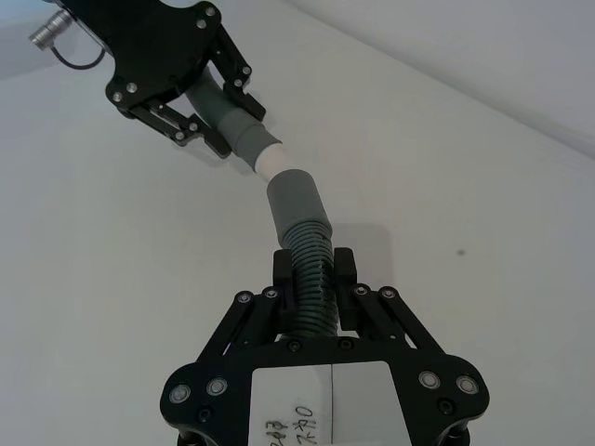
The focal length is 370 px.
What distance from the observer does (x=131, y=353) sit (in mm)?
233

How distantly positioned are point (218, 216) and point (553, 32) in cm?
29.5

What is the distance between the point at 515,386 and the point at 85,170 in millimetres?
355

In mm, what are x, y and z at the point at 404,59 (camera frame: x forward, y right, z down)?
(357, 107, -160)

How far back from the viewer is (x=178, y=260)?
0.869ft

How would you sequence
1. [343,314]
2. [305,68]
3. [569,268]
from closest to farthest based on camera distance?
[343,314] < [569,268] < [305,68]

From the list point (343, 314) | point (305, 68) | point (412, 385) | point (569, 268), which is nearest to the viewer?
point (412, 385)

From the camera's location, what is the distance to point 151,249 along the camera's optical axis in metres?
0.272

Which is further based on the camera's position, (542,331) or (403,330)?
(542,331)

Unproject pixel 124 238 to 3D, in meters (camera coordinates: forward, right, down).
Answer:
(0.280, -0.132, 0.012)

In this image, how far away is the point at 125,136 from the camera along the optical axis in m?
0.337

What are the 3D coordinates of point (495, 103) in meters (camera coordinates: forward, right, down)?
(0.312, 0.172, -0.103)

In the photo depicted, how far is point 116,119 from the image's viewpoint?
351mm

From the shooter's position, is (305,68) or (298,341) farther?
(305,68)

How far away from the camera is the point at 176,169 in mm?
308

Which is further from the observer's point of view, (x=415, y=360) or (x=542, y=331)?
(x=542, y=331)

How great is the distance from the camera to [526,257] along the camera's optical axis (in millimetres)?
234

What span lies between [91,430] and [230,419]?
0.556 feet

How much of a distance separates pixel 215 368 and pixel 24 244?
0.261 m

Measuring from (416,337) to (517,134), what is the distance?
228 mm

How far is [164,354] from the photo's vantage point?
0.754 ft

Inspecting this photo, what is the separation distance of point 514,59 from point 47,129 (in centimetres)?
43.0

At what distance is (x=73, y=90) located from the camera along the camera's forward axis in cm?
38.0
